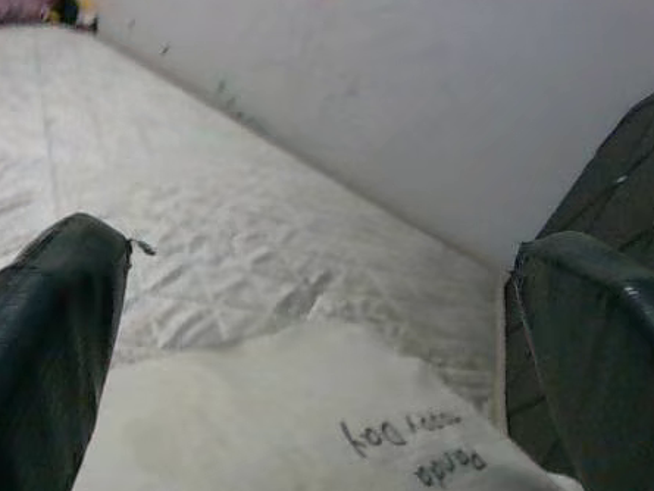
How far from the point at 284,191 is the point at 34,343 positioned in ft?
3.868

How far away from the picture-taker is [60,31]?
4.638 feet

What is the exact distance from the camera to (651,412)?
0.072 metres

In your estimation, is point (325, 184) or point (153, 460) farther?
point (325, 184)

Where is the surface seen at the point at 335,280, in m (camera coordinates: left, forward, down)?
(-0.014, 1.012, 0.057)

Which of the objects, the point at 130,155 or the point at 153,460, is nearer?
the point at 153,460

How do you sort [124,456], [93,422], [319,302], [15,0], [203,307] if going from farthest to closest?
1. [15,0]
2. [319,302]
3. [203,307]
4. [124,456]
5. [93,422]

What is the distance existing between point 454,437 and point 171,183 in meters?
0.684

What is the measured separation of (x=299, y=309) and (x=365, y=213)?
503 millimetres

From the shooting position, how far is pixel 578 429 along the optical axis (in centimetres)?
8.9

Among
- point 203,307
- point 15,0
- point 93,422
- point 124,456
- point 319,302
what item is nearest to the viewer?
point 93,422

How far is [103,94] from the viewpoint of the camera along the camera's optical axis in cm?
121.1

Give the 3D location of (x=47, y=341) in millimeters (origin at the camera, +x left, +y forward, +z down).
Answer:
(31, 65, 11)

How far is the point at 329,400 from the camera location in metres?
0.472

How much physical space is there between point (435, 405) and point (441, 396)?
0.103ft

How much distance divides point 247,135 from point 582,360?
137.4 cm

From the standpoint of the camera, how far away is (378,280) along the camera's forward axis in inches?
42.93

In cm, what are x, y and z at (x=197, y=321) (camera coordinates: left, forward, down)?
(16.1, 74.3, 9.4)

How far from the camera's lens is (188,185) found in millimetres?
1043

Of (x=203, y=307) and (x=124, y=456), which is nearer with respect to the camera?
(x=124, y=456)

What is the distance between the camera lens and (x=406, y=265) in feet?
3.960

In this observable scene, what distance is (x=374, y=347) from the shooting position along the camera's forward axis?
650 mm

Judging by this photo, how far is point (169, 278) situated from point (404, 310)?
16.70 inches
